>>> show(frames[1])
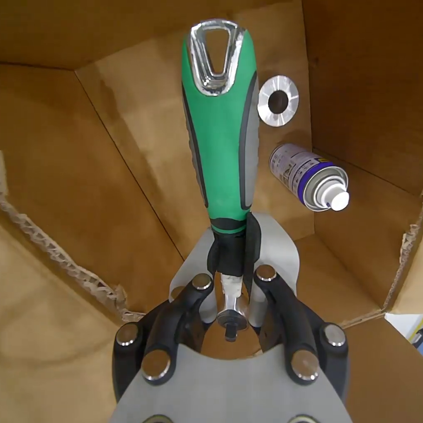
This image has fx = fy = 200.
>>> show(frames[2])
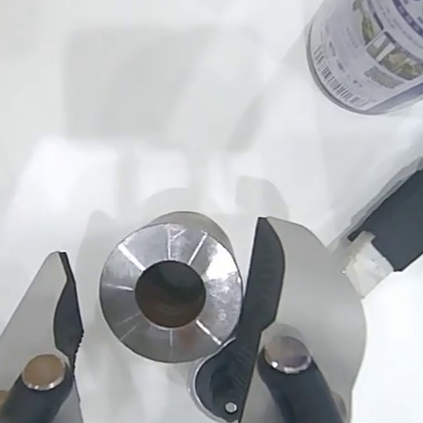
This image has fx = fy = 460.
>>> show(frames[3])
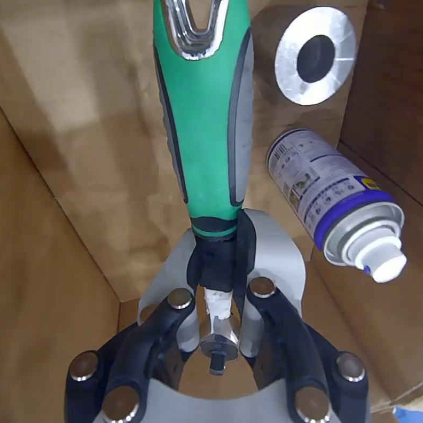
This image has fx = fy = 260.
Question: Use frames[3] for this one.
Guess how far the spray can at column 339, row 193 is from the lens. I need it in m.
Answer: 0.132 meters.

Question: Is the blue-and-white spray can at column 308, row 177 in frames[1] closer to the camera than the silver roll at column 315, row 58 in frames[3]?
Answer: No.

